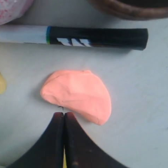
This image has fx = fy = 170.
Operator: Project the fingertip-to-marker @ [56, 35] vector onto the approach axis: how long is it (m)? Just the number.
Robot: 0.04
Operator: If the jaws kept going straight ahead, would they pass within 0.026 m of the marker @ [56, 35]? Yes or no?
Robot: no
